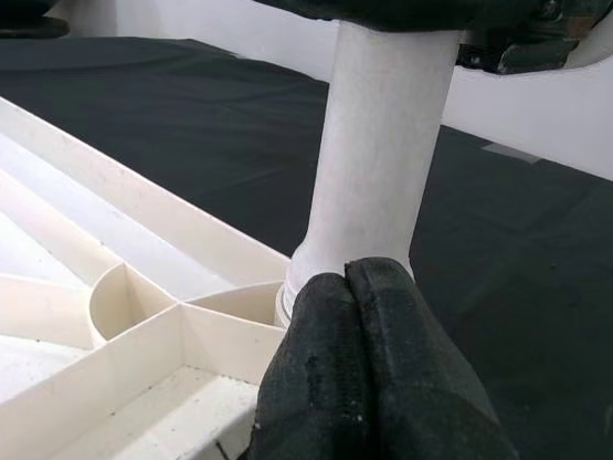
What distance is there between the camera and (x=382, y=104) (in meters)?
0.122

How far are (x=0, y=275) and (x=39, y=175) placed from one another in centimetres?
12.9

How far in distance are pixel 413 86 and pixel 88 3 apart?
1033mm

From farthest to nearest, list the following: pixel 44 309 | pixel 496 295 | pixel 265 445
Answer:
pixel 496 295, pixel 44 309, pixel 265 445

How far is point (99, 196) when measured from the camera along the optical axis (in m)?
0.268

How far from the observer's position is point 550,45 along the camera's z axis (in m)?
0.117

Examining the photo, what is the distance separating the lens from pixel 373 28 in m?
0.102

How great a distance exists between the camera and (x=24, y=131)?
306 millimetres

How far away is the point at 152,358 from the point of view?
151 mm

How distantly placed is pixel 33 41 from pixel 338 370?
904 mm

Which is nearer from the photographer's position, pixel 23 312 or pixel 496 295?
pixel 23 312

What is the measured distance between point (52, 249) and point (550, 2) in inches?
8.74

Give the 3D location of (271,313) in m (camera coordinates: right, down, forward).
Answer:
(-0.014, 0.034, 0.182)

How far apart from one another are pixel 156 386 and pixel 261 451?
0.345 feet

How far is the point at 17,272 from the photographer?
204 millimetres

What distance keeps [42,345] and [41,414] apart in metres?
0.057

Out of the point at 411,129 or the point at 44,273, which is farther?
the point at 44,273

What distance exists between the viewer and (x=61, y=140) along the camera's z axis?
0.282 meters

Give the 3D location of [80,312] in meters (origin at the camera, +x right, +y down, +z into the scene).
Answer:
(-0.087, 0.032, 0.173)

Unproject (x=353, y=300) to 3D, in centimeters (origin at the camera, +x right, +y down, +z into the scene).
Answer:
(0.8, 1.2, 7.8)

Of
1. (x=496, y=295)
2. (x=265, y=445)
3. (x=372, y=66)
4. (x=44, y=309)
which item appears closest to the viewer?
(x=265, y=445)

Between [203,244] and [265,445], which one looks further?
[203,244]

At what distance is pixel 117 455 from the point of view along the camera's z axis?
0.419ft
